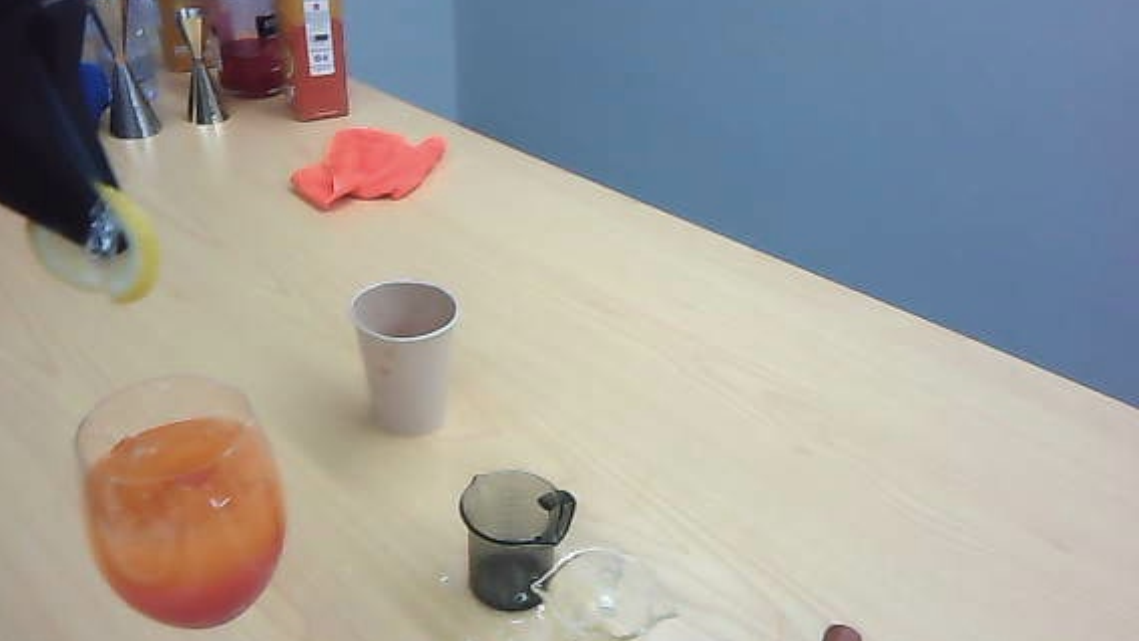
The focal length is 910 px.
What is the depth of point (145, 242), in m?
0.328
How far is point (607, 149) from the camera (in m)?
2.096
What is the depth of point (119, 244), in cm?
32.5
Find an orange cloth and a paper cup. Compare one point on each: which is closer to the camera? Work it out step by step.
Orange cloth: at (368, 161), depth ≈ 99.1 cm
Paper cup: at (404, 320), depth ≈ 66.5 cm
Depths: 66.5 < 99.1
Closer to the camera: paper cup
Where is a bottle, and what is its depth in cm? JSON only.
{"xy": [244, 21], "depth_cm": 116.2}
